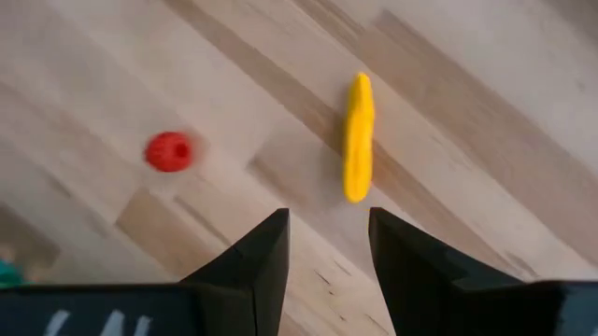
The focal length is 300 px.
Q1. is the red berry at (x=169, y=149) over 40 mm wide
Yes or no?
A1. no

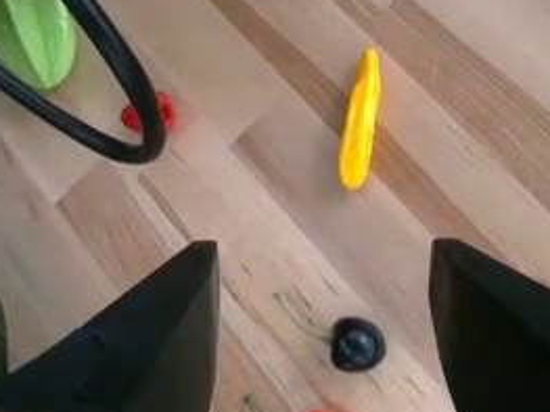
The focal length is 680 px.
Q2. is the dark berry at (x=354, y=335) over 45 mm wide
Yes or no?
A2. no

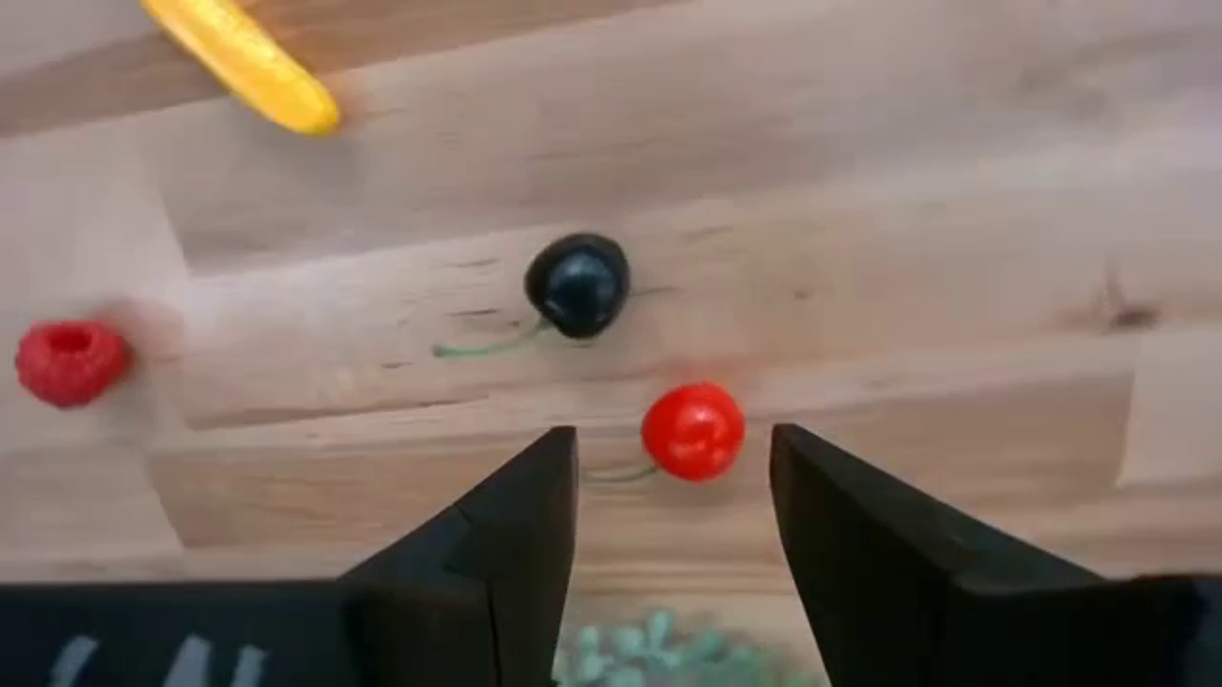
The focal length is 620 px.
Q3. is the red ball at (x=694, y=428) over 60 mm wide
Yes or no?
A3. no

